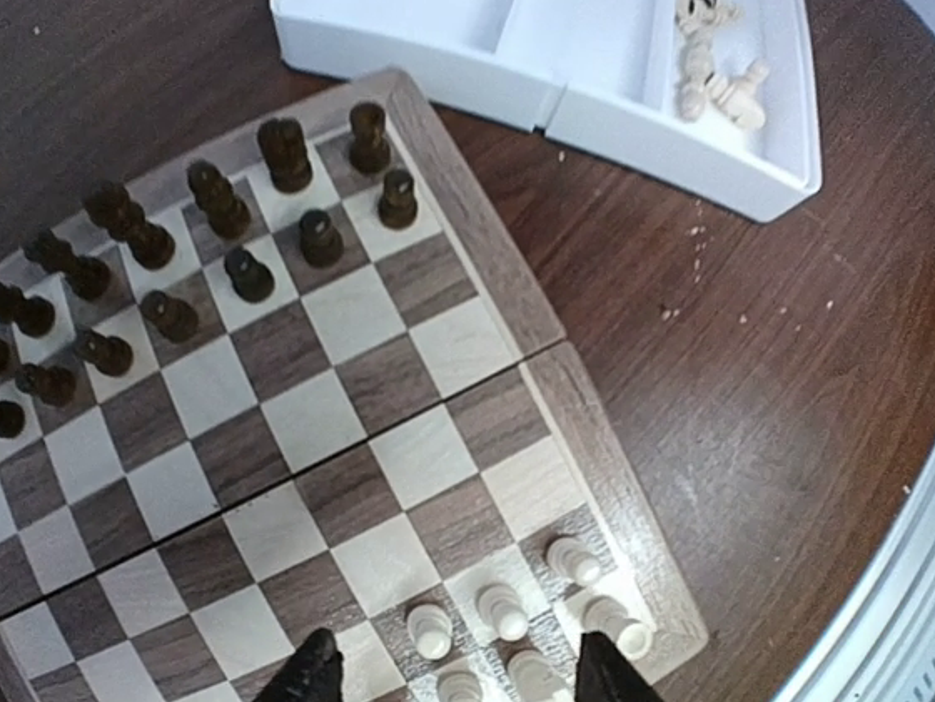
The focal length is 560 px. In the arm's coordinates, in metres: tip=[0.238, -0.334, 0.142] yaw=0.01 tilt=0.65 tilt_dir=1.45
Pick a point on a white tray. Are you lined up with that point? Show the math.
White tray: pixel (551, 40)
Where the gripper would land if it went straight down: (433, 574)
Error right in the image ~ 0.060 m
Error up in the image ~ 0.259 m
Image right, in the arm's axes = (cos(yaw), sin(yaw)) = (cos(0.01), sin(0.01)) = (1.000, 0.010)
Image up, in the arm's axes = (-sin(yaw), cos(yaw)) = (-0.010, 1.000)
Move = error right * image right + error up * image up = 0.060 * (1.000, 0.010) + 0.259 * (-0.010, 1.000) = (0.057, 0.260) m
New position = tip + move = (0.238, -0.334) + (0.057, 0.260) = (0.295, -0.074) m
Length of the move = sqrt(0.057**2 + 0.260**2) = 0.266 m
Lined up (within 0.02 m)? 0.266 >= 0.02, so no
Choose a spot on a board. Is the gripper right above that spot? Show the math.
Board: pixel (396, 418)
Where the gripper would land if it went straight down: (433, 574)
Error right in the image ~ -0.013 m
Error up in the image ~ 0.057 m
Image right, in the arm's axes = (cos(yaw), sin(yaw)) = (cos(0.01), sin(0.01)) = (1.000, 0.010)
Image up, in the arm's axes = (-sin(yaw), cos(yaw)) = (-0.010, 1.000)
Move = error right * image right + error up * image up = -0.013 * (1.000, 0.010) + 0.057 * (-0.010, 1.000) = (-0.014, 0.057) m
New position = tip + move = (0.238, -0.334) + (-0.014, 0.057) = (0.224, -0.277) m
Length of the move = sqrt((-0.014)**2 + 0.057**2) = 0.059 m
Lined up (within 0.02 m)? 0.059 >= 0.02, so no
